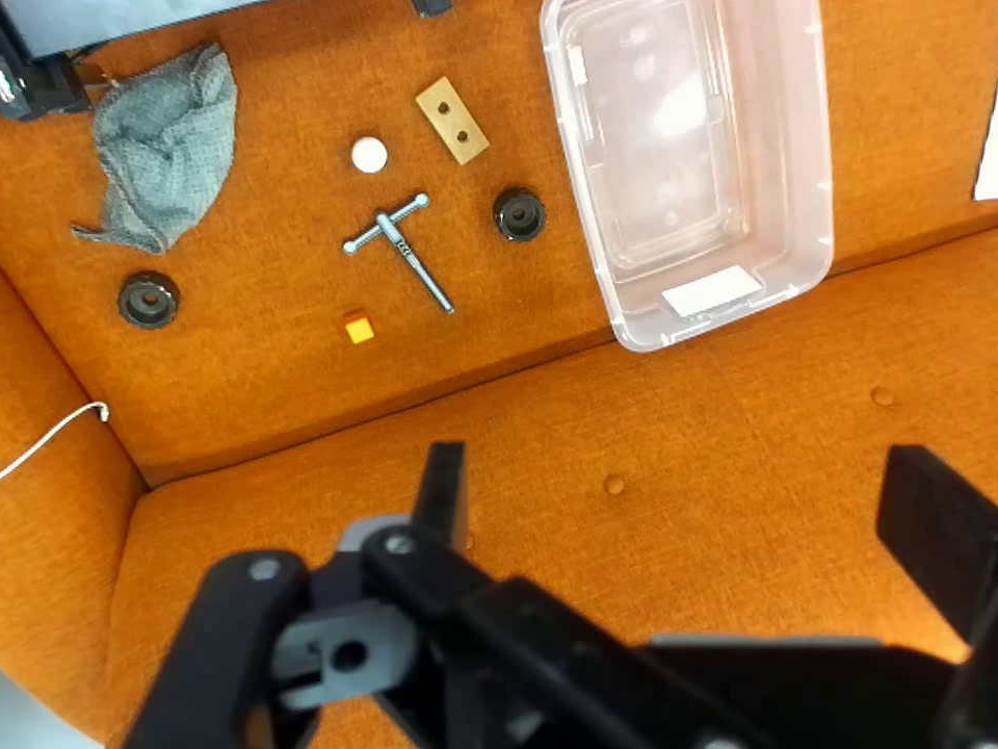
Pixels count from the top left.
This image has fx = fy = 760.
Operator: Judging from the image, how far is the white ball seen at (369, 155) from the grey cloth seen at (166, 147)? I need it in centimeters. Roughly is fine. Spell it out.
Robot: Twenty centimetres
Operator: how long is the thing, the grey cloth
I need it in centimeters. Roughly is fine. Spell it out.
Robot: Twenty centimetres
